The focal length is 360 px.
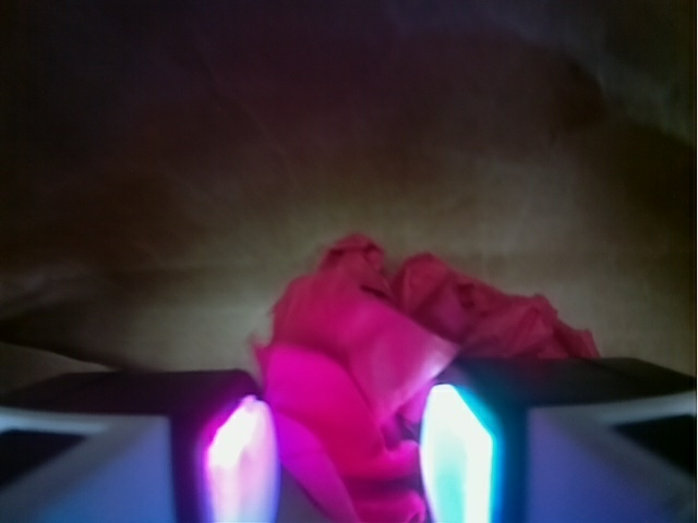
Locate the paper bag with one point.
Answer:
(328, 162)

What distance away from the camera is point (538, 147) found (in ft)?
0.287

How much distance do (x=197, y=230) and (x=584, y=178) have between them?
0.099 meters

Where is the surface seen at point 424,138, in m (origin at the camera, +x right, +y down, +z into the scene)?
(0.023, -0.032, 0.089)

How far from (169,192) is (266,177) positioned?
25 millimetres

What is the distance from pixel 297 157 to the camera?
0.090m

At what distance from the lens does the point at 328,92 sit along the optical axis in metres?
0.087

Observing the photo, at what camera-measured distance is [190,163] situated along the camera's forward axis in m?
0.090

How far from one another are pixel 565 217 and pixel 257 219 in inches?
3.05

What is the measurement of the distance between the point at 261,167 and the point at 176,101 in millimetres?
27

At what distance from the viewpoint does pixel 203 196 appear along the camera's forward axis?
91mm

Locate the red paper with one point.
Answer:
(360,360)

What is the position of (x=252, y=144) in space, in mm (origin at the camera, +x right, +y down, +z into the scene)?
(-20, -31, 90)

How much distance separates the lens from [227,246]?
3.60 inches

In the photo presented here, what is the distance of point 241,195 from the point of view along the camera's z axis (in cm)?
9.1

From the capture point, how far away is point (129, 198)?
90mm
